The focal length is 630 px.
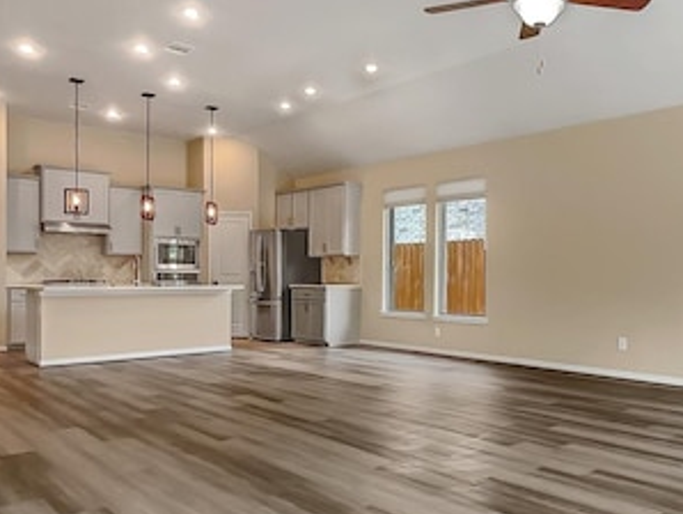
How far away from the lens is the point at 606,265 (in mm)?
6770

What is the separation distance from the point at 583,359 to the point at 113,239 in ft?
23.7

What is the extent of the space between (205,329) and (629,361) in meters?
5.40

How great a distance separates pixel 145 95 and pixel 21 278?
11.6 feet

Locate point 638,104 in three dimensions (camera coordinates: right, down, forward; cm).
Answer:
(315, -159, 645)

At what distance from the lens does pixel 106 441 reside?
410cm

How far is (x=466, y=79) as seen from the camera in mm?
7111

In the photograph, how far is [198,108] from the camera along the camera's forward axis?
354 inches

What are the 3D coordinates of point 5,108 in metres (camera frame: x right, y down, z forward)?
(-4.47, -1.95, 9.04)

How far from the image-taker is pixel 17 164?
31.9 feet

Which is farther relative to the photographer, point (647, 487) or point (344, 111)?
point (344, 111)

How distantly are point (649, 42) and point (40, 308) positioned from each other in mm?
6941

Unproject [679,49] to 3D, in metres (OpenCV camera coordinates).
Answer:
(3.08, -1.87, 5.54)

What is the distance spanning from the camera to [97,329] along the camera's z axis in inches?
305

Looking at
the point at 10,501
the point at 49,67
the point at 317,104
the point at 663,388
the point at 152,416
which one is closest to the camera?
the point at 10,501

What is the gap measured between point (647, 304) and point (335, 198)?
5.17m

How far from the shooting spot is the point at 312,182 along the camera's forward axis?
11.0 m

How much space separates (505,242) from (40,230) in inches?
261

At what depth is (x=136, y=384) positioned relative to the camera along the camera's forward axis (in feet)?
20.4

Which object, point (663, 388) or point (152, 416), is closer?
point (152, 416)

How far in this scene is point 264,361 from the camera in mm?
7893

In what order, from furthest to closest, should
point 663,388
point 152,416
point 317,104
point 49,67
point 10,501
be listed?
point 317,104, point 49,67, point 663,388, point 152,416, point 10,501

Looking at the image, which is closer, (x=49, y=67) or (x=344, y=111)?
(x=49, y=67)
